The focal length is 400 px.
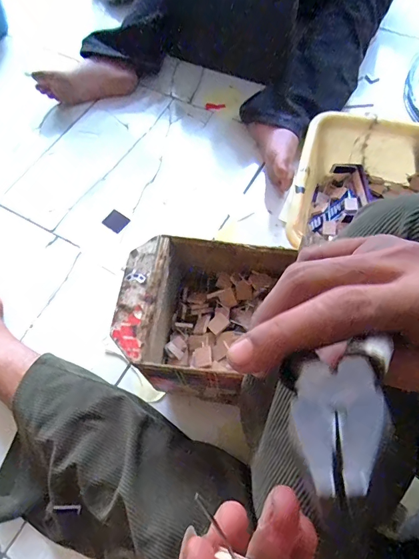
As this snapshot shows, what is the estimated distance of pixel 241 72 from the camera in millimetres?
817

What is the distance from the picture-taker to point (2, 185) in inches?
29.19

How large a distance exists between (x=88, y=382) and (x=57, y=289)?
0.658ft

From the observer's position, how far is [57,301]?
64.7cm

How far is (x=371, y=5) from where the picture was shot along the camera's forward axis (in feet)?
2.393

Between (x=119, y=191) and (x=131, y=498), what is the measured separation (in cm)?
51.4

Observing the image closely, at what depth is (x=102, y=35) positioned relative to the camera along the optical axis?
79.7cm

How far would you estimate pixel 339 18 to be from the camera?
28.30 inches

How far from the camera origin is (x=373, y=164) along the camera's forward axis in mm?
666

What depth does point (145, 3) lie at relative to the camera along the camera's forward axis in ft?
2.640

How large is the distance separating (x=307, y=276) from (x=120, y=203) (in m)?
0.601

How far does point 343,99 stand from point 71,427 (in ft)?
2.443

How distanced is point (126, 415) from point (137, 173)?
1.505 ft

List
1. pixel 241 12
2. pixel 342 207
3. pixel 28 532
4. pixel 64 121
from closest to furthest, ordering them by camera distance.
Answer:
pixel 28 532 < pixel 342 207 < pixel 241 12 < pixel 64 121

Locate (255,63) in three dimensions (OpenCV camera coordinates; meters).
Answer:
(0.090, -0.426, 0.785)

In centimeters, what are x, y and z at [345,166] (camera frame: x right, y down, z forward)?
(22.6, -18.7, 65.9)

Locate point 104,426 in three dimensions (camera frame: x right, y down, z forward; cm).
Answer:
(-12.7, 17.8, 48.2)

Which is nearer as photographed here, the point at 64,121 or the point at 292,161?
the point at 292,161

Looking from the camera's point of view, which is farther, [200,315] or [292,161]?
[292,161]

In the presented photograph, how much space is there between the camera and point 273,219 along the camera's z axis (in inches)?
27.03

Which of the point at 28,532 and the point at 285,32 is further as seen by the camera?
the point at 285,32

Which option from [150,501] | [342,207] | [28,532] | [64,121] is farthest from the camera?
[64,121]

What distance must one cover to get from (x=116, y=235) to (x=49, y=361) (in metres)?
0.249
